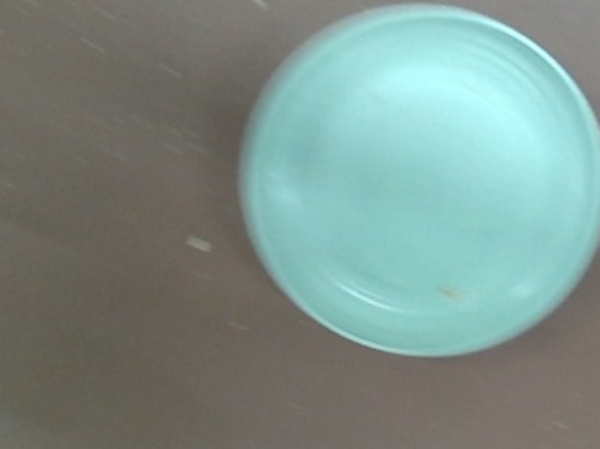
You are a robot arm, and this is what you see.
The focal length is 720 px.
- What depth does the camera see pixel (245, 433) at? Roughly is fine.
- 490 mm.
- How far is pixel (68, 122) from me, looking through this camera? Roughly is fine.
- 440 mm.
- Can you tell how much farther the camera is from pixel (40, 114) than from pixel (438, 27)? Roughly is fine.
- 61 mm.
